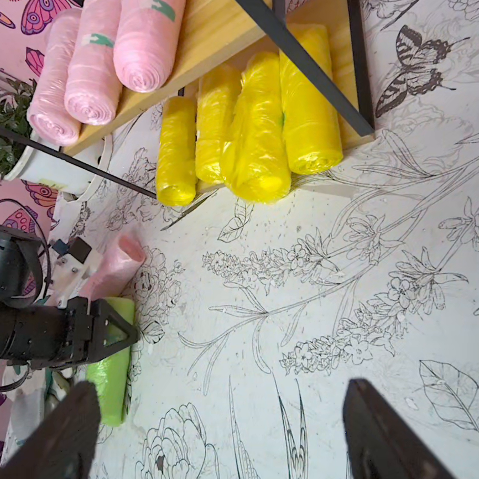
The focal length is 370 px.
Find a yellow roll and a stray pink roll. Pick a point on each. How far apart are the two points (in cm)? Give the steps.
Yellow roll: at (311, 117), depth ~ 34.8 cm
Stray pink roll: at (57, 126), depth ~ 37.7 cm
Difference across the image ~ 25.0 cm
Depth difference = 37.7 - 34.8 = 2.9 cm
Total distance = sqrt(difference across the image**2 + depth difference**2) = sqrt(25.0**2 + 2.9**2) = 25.2 cm
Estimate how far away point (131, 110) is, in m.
0.334
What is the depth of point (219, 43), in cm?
26.4
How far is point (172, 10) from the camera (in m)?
0.281
